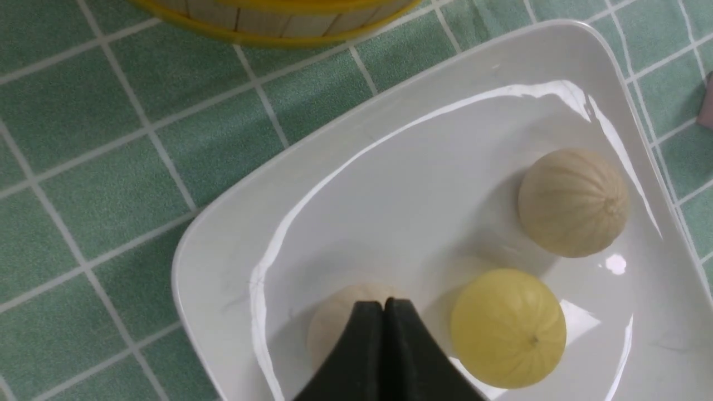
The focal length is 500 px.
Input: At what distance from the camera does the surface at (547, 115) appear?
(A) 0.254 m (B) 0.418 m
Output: A
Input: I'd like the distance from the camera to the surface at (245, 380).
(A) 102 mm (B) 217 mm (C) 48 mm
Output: B
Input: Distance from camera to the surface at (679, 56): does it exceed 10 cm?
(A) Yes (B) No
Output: A
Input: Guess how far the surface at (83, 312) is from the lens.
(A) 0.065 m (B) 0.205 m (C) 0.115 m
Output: B
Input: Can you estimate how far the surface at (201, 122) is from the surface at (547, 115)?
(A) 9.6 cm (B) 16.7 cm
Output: B
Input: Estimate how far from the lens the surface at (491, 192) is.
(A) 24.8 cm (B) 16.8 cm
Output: A
